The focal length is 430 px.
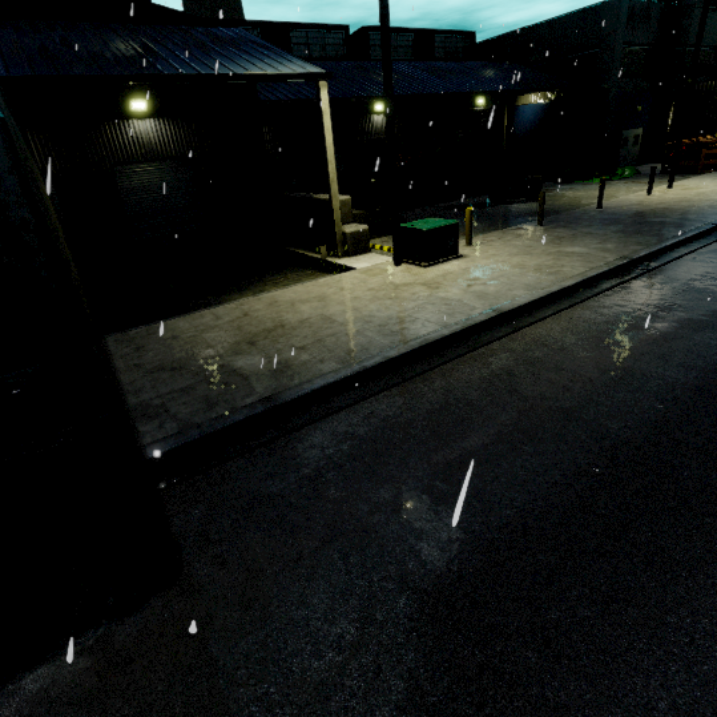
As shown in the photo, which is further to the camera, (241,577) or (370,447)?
(370,447)

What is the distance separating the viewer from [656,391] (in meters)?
6.18

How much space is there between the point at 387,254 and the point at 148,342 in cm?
867

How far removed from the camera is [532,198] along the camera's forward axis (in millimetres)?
21704

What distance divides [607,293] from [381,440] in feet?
23.5

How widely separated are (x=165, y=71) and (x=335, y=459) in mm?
11121

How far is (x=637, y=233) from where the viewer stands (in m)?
13.3

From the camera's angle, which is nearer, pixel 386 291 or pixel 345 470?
pixel 345 470

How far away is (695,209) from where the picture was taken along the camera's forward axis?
15713 millimetres

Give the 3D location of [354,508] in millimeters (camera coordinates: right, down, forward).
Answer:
(-52, 1637, 4698)

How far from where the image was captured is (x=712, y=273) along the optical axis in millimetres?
10308

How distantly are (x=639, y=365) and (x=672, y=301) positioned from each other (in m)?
3.27

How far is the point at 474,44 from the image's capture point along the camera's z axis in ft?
109

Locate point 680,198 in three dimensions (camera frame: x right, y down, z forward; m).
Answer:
(13.32, -6.63, 17.87)

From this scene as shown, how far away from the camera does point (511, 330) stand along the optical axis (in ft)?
27.2

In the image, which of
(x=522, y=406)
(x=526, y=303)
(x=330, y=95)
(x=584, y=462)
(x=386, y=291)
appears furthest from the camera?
(x=330, y=95)

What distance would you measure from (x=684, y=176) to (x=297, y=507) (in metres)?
30.6

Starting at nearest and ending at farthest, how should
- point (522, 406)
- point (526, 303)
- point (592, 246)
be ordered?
point (522, 406)
point (526, 303)
point (592, 246)

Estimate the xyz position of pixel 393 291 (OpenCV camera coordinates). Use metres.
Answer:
(0.83, -1.63, 10.43)

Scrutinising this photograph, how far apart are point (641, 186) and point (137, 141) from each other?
24.5m

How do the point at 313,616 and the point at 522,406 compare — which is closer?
the point at 313,616

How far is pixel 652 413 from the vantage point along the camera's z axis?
18.9ft

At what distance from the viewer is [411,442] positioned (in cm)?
563
